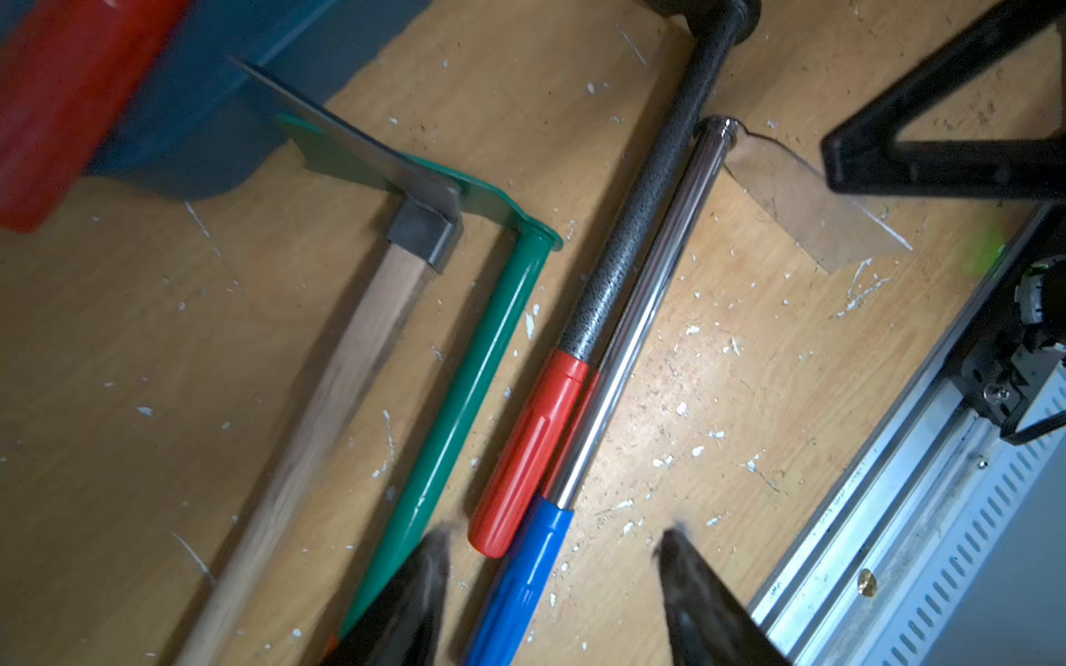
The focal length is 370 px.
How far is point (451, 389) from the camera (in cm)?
20.6
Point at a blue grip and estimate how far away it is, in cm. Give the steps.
Position in the image: (527, 565)
Endpoints: (496, 577), (541, 595)
Size in the image = √((541 − 496)² + (595 − 577)²) = 48 px
Real size ≈ 2.7 cm
Depth = focal length × real size ÷ size in the image = 370 × 2.7 ÷ 48 = 20.8 cm
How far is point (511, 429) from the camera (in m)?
0.233
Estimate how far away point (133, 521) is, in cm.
19.5
